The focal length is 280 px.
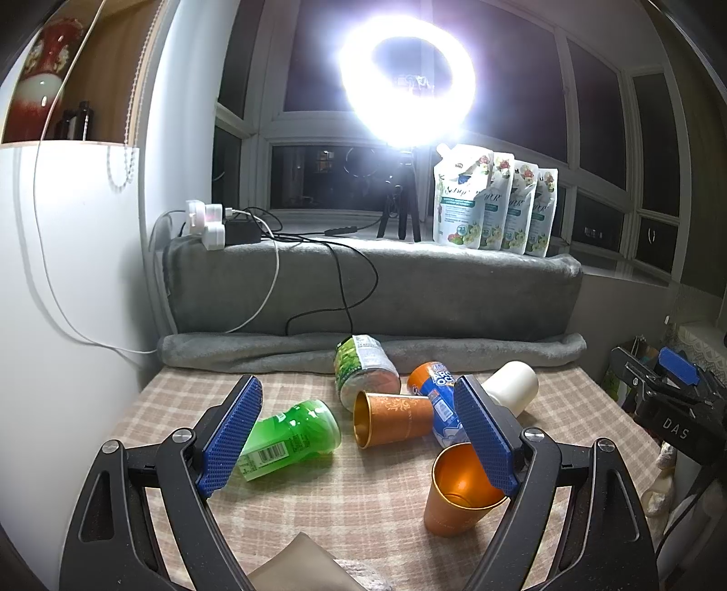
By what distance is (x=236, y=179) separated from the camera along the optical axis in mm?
992

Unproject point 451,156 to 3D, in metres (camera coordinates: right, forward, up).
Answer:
(0.200, 0.521, 0.315)

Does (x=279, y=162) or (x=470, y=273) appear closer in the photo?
(x=470, y=273)

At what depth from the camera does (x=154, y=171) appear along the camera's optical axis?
390 mm

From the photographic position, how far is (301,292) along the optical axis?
451mm

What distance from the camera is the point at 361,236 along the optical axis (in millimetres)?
545

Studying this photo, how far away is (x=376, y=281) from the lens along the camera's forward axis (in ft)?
1.45

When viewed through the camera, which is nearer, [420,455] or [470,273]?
[420,455]

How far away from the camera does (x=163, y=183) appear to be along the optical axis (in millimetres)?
429

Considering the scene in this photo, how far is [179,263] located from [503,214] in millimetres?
662

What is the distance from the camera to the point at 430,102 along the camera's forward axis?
0.45 m

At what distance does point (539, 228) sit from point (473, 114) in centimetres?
84.7

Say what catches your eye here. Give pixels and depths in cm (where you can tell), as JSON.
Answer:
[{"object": "green-labelled jar", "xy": [363, 368], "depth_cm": 33.7}, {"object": "orange cup", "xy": [454, 495]}, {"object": "green bottle", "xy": [291, 438], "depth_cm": 25.7}, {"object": "grey blanket", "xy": [424, 295], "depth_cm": 46.5}]

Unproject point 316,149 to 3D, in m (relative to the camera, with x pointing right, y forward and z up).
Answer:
(-0.181, 1.082, 0.667)

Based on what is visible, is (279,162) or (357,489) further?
(279,162)

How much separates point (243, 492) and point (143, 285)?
1.364 ft

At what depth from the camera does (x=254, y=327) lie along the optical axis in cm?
46.9

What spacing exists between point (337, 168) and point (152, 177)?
0.87 metres
